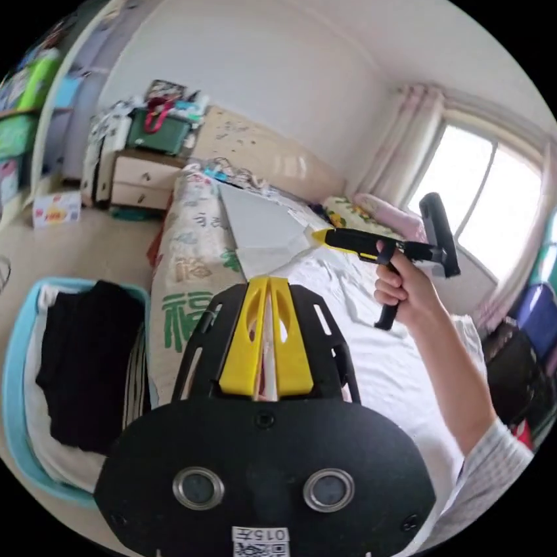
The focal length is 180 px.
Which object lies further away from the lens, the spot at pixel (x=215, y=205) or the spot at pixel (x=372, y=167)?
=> the spot at pixel (x=372, y=167)
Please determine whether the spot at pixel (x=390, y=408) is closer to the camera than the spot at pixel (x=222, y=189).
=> yes
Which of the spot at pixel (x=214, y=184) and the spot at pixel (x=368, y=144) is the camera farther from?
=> the spot at pixel (x=368, y=144)
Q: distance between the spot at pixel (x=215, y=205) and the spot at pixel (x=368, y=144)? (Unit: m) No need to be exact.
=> 3.5 m
